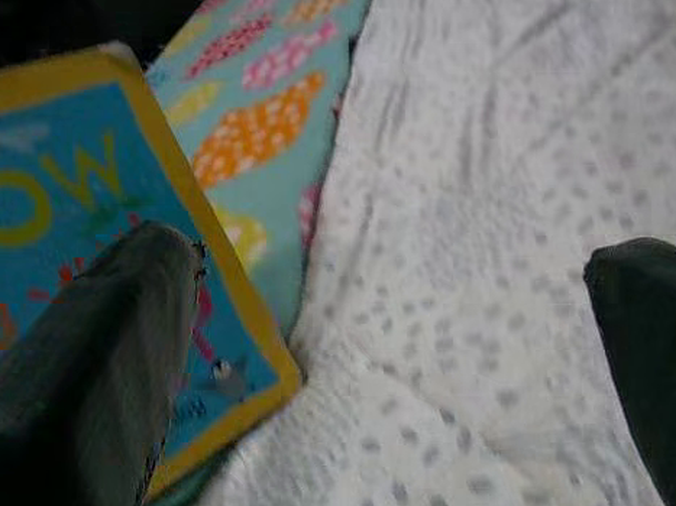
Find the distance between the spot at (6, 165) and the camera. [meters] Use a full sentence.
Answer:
The spot at (6, 165) lies at roughly 0.238 meters from the camera.
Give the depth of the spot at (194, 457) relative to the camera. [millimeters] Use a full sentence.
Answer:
Seen from the camera, the spot at (194, 457) lies at a depth of 249 millimeters.
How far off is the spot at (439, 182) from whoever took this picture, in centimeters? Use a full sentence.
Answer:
Measured from the camera, the spot at (439, 182) is 34.3 centimeters away.
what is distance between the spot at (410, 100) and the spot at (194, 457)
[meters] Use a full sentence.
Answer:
In the real scene, the spot at (410, 100) and the spot at (194, 457) are separated by 0.299 meters, point to point.
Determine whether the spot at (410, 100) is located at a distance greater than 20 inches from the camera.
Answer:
no
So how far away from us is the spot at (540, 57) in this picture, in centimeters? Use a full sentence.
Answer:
The camera is separated from the spot at (540, 57) by 38.7 centimeters.
